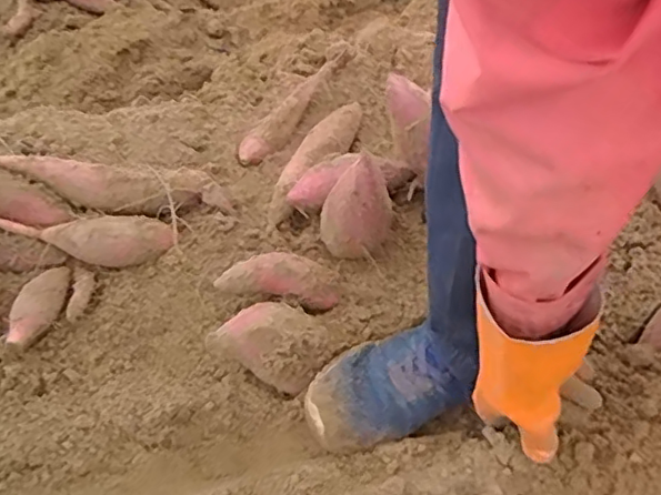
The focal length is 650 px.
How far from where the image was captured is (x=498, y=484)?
1.822 ft

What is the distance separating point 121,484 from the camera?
0.64 meters

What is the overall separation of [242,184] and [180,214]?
0.294 feet

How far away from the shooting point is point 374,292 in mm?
737

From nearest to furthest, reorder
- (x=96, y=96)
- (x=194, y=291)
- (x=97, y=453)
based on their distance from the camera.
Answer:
(x=97, y=453) → (x=194, y=291) → (x=96, y=96)

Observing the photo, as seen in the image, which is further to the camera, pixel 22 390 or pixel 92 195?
pixel 92 195

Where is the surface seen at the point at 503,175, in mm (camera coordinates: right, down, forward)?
(94, -39, 350)

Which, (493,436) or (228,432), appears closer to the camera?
(493,436)

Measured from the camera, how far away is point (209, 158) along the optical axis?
85.3 centimetres

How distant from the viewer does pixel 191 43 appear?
1219 mm

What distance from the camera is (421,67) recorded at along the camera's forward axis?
965 mm

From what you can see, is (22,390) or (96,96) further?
(96,96)

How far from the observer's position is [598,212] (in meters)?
0.34

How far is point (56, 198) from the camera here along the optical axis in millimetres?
769

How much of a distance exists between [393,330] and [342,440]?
0.14 m

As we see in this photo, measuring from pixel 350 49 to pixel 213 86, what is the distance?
22.3 cm

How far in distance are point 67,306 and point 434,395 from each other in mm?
413

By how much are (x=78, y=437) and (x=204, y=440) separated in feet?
0.41

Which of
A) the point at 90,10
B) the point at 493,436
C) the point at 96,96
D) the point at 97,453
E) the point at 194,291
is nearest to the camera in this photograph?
the point at 493,436

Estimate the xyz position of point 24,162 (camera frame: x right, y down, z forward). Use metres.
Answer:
(-0.366, -0.102, 0.774)

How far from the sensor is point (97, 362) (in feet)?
2.33

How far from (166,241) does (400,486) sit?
386 millimetres

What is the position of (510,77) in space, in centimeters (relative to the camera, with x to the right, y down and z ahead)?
(8.2, -7.8, 29.4)
